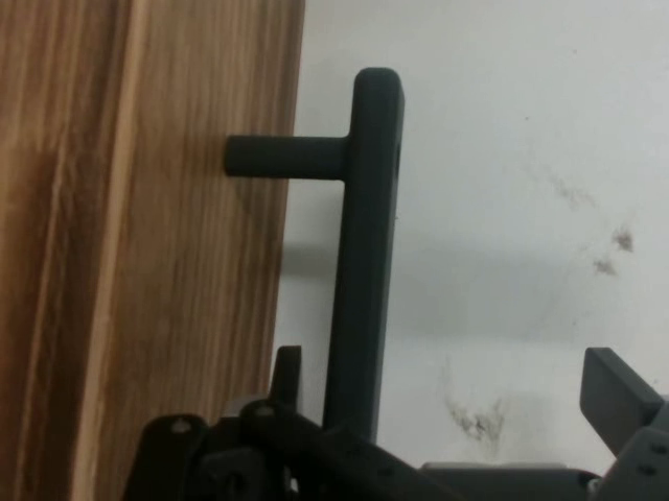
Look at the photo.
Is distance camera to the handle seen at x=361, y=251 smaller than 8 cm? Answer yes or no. No.
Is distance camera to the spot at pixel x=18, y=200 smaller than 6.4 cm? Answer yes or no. No.
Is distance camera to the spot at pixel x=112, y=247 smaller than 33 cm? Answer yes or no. Yes.
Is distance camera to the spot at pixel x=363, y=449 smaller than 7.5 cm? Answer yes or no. No.
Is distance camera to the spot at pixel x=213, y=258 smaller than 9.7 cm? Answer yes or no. No.
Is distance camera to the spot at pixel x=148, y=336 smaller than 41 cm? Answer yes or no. Yes.
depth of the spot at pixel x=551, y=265 ~24.2 cm.
